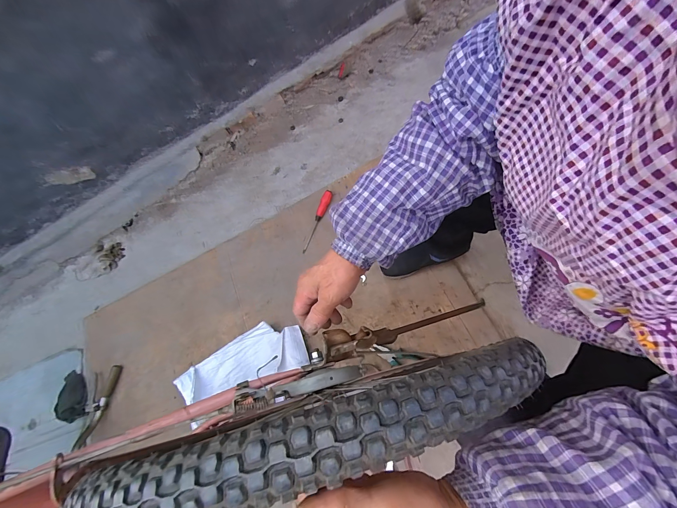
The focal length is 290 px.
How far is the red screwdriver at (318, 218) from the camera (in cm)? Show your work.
Edges: (330, 190), (302, 253)
Actual size parallel to the image plane ~ 23.1 cm
Size in pixels = sqrt((330 - 302)**2 + (253 - 190)**2) = 69 px
Distance = focal length * actual size / size in pixels = 290 * 23.1 / 69 = 97.1 cm
